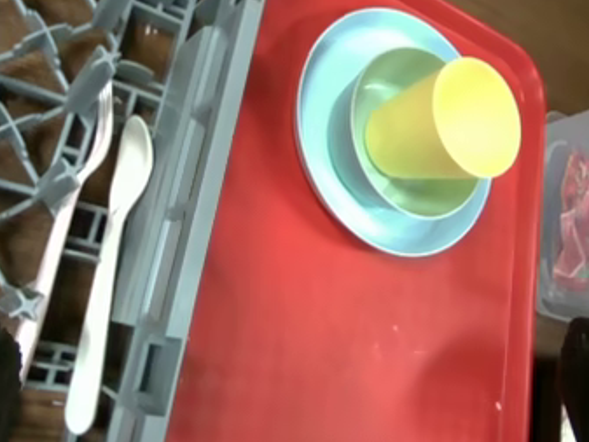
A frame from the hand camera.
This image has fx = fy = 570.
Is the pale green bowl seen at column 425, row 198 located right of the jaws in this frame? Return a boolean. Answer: true
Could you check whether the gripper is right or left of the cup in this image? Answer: left
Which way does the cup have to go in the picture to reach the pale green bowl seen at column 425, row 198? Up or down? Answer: down
